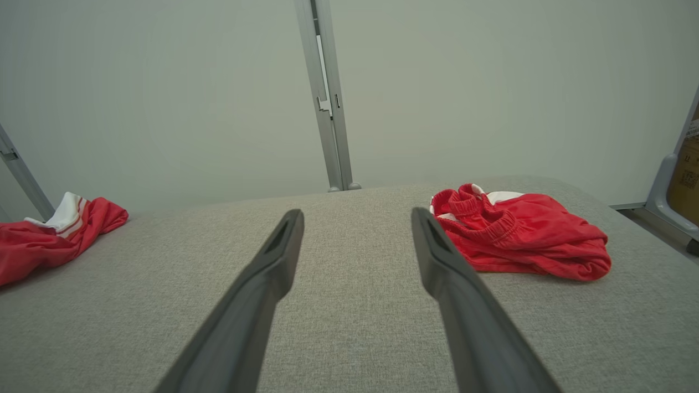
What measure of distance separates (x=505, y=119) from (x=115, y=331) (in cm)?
84.4

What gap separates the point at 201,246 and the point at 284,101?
0.44m

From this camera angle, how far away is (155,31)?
598 mm

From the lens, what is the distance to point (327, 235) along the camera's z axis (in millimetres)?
354

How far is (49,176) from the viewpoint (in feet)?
2.46

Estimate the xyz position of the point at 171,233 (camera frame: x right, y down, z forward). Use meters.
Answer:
(-0.271, 0.057, 0.410)

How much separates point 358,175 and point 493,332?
0.71 meters

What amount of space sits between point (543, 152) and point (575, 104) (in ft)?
0.46

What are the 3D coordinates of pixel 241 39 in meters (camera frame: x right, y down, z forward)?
(-0.247, -0.359, 0.612)

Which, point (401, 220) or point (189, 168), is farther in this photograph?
point (189, 168)

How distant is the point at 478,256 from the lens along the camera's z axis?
0.28m

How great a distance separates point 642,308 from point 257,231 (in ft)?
1.36

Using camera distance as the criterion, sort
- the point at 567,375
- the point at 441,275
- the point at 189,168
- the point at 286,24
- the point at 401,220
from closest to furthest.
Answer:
the point at 441,275 < the point at 567,375 < the point at 401,220 < the point at 286,24 < the point at 189,168

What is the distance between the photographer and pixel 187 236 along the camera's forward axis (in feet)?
1.30

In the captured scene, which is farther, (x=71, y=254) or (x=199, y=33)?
(x=199, y=33)

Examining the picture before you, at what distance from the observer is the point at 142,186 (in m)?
0.77

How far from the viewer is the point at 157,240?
0.40 metres

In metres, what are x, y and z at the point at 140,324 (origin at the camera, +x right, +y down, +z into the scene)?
(-0.206, 0.126, 0.262)

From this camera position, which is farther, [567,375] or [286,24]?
[286,24]

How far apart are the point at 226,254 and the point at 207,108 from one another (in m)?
0.49

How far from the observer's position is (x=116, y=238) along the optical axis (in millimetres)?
423

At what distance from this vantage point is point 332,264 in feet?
0.99

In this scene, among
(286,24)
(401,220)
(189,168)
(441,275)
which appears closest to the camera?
(441,275)
